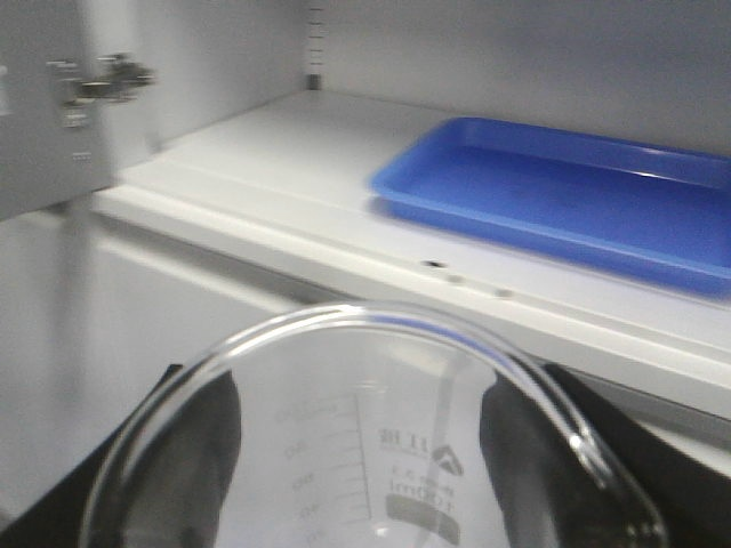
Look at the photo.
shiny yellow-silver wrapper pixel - not in the image
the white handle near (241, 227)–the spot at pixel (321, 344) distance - white handle not found
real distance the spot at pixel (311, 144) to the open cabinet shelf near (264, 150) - 0.065 meters
